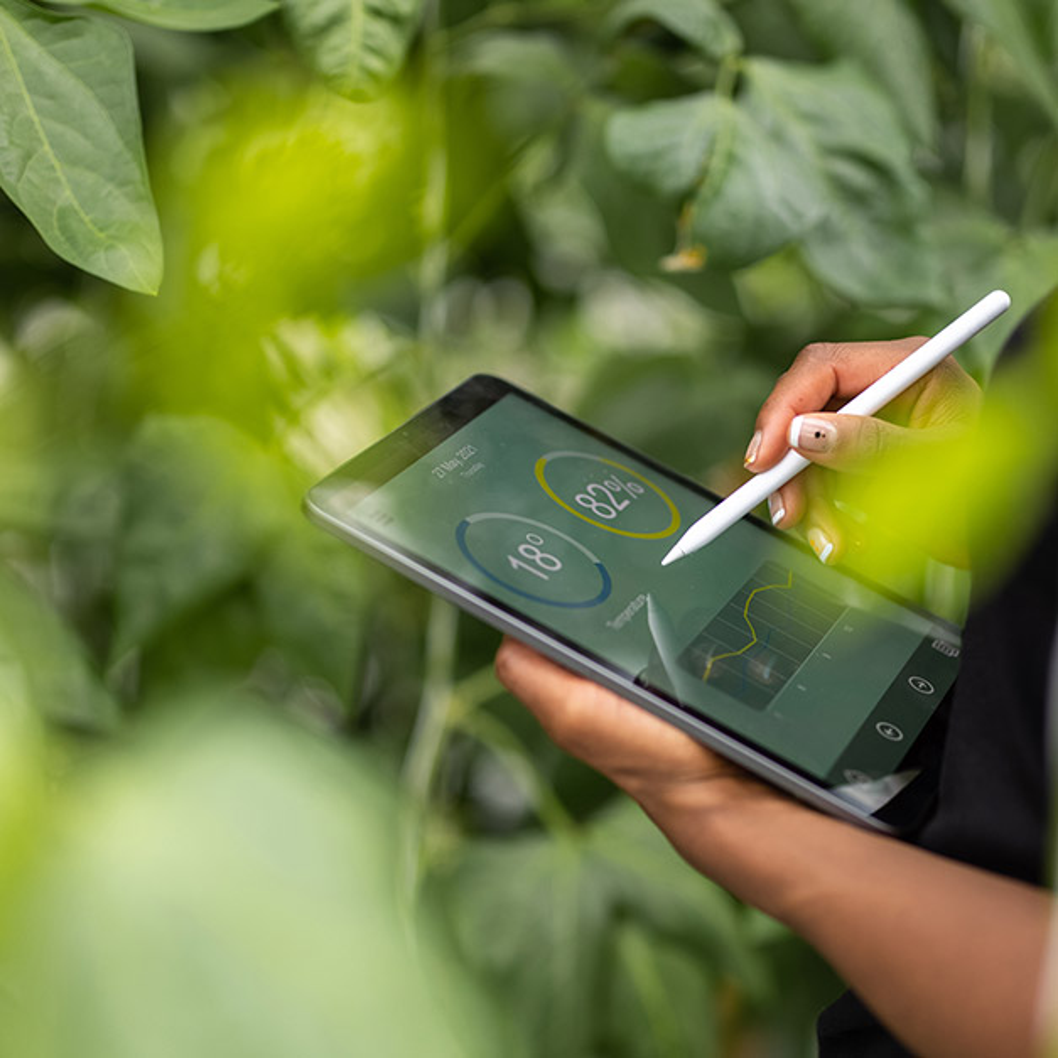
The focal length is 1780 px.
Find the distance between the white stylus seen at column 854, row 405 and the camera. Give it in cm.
That's 60.3 centimeters.
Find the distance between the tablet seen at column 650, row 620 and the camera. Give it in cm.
That's 64.7 centimeters.
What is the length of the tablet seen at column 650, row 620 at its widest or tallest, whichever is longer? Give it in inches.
I'd say 9.3 inches.
